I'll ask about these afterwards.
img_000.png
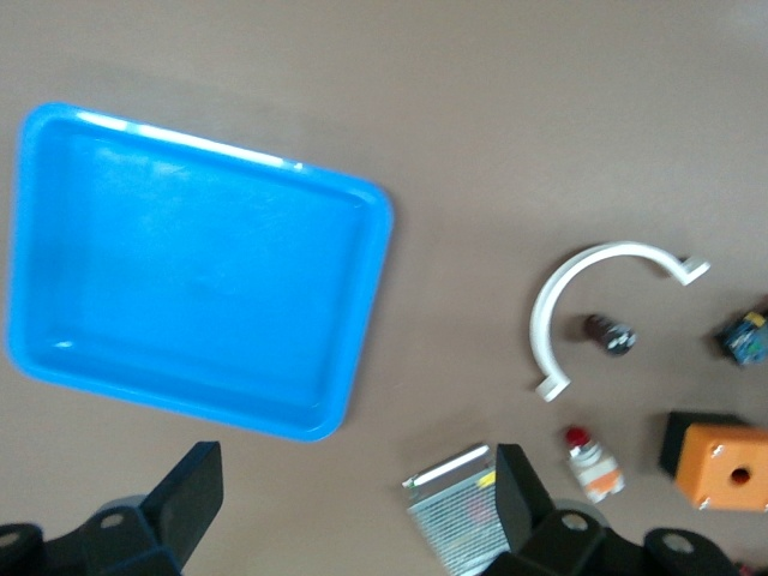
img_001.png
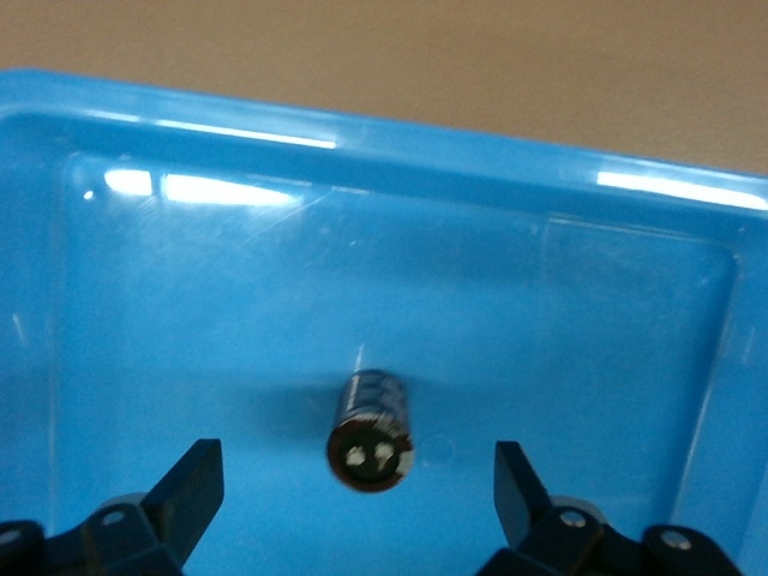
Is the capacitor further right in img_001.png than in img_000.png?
no
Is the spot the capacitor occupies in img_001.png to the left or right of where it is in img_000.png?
left
